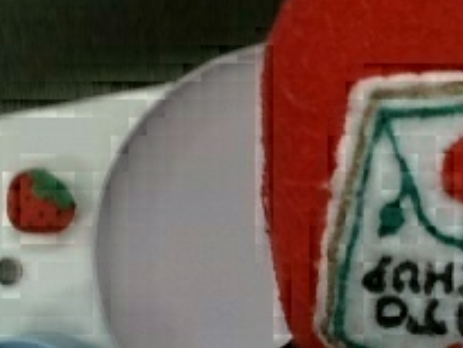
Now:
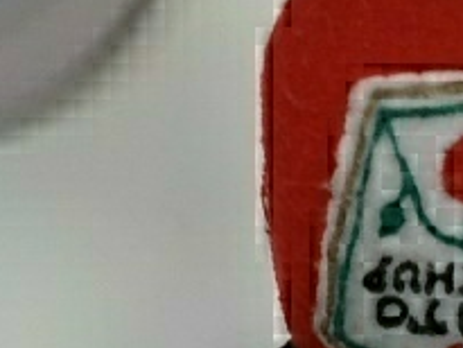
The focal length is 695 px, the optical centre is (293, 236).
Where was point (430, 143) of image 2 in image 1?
moved
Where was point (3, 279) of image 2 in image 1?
out of view
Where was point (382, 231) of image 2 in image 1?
moved
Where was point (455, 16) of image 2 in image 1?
moved
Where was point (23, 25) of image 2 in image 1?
out of view
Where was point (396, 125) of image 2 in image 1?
moved
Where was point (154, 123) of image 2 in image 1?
out of view
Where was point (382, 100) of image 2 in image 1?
moved
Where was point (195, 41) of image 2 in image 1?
out of view
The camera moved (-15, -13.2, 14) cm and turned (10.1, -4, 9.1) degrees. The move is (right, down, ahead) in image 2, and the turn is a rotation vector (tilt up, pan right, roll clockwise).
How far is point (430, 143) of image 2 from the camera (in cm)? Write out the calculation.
Same point in image 1: it moved, so can't triangulate
Depth by eye ≈ 12.2 cm
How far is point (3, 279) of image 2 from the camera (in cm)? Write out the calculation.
Same point in image 1: out of view, so can't triangulate
Depth by eye ≈ 30.1 cm
